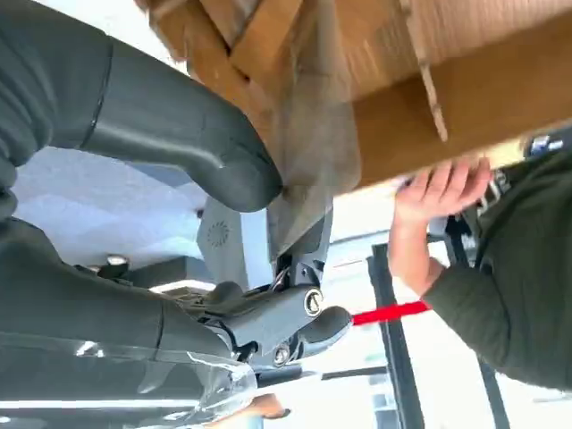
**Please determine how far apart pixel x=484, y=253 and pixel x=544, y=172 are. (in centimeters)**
Somewhere around 19.1 cm.

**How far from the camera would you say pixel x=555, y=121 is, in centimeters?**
Roughly 21.1 cm from the viewpoint.

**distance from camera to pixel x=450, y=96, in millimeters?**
243 mm, roughly.

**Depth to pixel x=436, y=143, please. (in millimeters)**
Pixel x=436, y=143 sits about 236 mm away.

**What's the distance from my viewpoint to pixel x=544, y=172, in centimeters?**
Somewhere near 73.9 cm.

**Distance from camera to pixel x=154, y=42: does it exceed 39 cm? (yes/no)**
no

